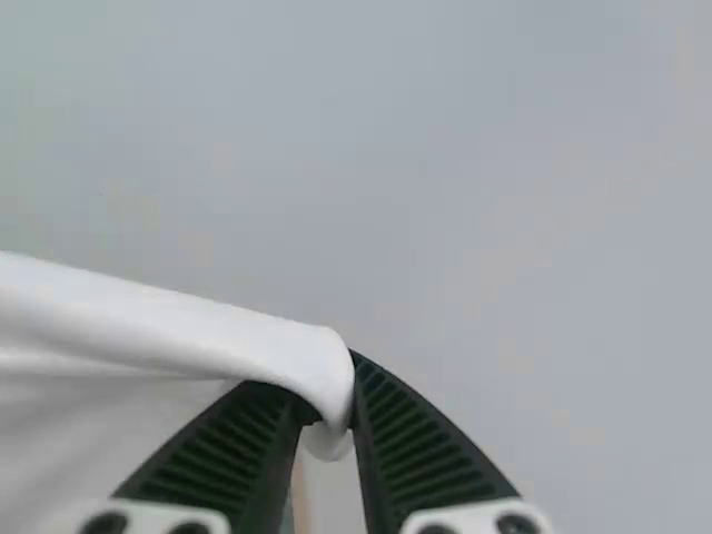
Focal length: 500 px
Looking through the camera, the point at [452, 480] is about 86 millimeters away.
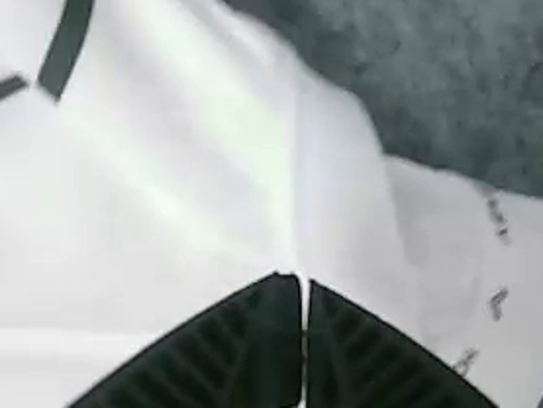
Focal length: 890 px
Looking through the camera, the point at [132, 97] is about 163 millimeters away.
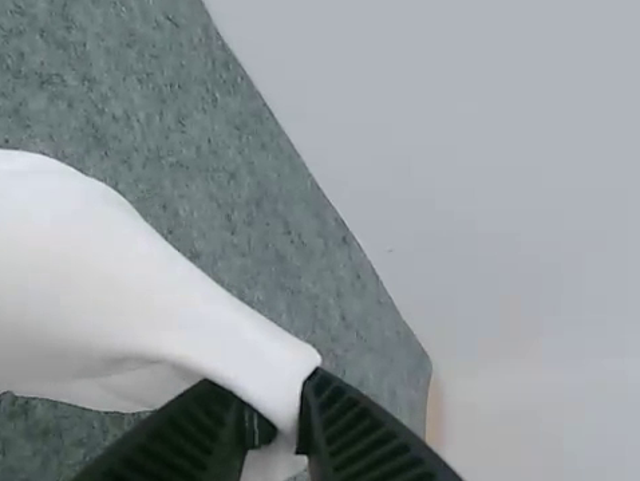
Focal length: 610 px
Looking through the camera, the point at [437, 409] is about 567 millimeters away.
